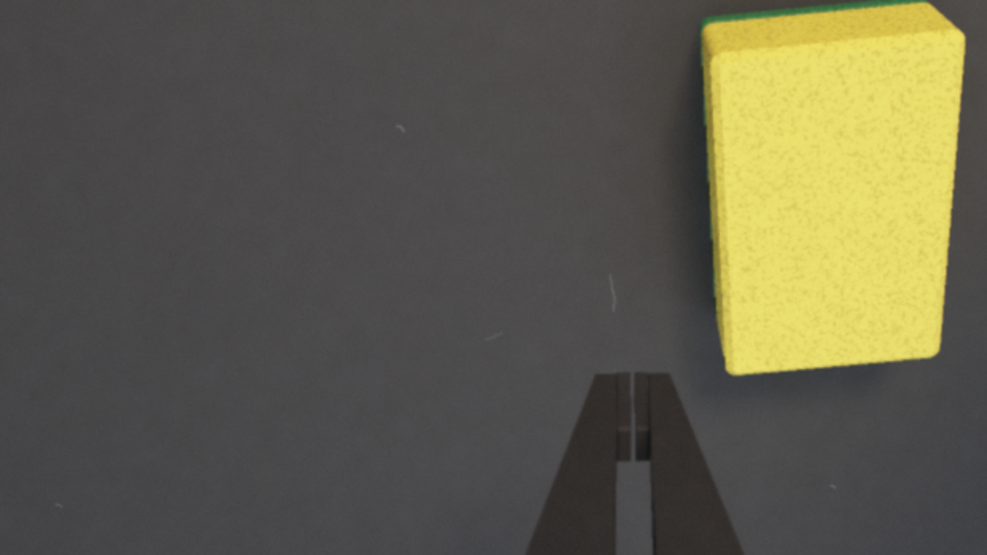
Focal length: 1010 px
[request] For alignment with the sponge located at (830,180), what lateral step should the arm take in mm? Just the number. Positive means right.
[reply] 50
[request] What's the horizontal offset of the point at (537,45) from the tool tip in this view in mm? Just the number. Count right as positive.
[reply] -25
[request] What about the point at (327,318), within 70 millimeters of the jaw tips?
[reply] no
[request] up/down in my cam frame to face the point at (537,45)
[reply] up
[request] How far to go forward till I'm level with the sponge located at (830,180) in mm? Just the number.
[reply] 91
